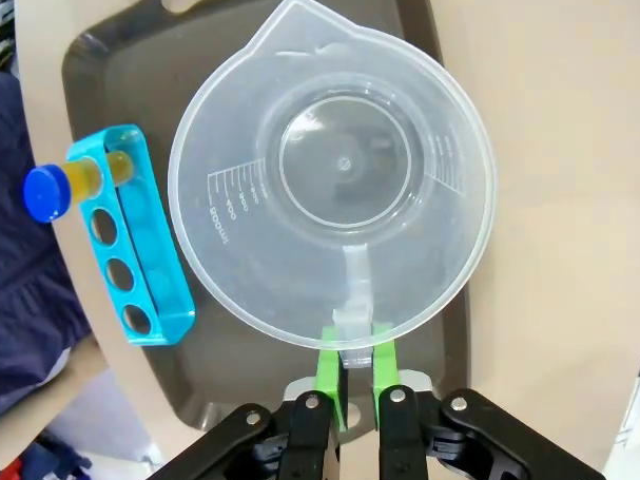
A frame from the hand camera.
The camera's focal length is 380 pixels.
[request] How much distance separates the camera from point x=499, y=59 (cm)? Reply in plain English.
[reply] The z-distance from the camera to point x=499, y=59 is 23.7 centimetres.
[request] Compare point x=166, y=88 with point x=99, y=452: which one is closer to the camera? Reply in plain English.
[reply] Measured from the camera, the closer of point x=166, y=88 and point x=99, y=452 is point x=166, y=88.
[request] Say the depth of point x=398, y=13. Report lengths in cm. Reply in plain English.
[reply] As far as I can tell, point x=398, y=13 is 23.3 centimetres from the camera.
